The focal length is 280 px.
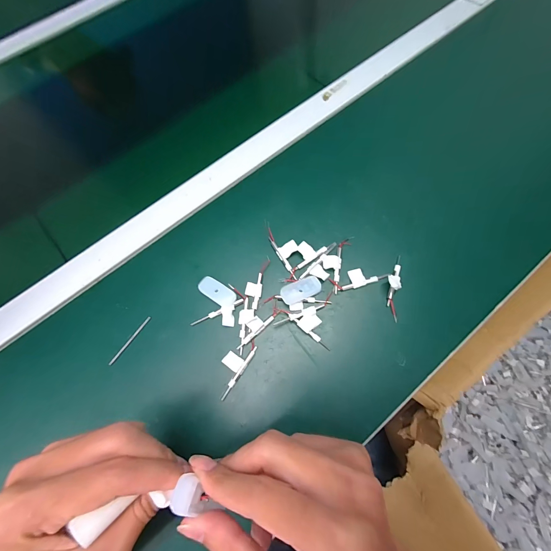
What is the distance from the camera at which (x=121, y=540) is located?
0.505 feet

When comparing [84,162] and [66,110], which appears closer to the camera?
[66,110]

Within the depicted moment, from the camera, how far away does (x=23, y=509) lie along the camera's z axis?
134mm

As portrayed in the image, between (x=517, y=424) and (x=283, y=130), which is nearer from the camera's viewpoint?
(x=283, y=130)

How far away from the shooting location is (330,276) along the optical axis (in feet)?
0.995

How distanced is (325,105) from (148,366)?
0.392m

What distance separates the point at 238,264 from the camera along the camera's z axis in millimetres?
310

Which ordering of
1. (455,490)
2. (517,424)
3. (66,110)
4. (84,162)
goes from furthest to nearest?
(84,162)
(66,110)
(517,424)
(455,490)

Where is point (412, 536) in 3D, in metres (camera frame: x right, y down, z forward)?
(0.159, 0.301, 0.325)

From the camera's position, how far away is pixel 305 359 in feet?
0.918

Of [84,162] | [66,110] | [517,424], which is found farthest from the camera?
[84,162]

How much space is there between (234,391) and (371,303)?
16.4cm

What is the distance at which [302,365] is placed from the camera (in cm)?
27.9

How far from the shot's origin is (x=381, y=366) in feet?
0.917

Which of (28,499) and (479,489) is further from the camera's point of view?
(479,489)

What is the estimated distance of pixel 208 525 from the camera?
0.153 metres

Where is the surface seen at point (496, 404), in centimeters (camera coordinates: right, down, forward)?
(47.6, 27.7, 60.6)

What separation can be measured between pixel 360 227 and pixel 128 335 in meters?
0.281

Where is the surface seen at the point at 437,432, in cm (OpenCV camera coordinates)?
(15.3, 14.8, 26.6)

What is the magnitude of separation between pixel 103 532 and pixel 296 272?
238 mm

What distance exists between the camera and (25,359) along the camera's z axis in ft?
0.970

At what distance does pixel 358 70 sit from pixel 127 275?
0.423 meters

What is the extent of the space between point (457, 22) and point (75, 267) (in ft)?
2.085
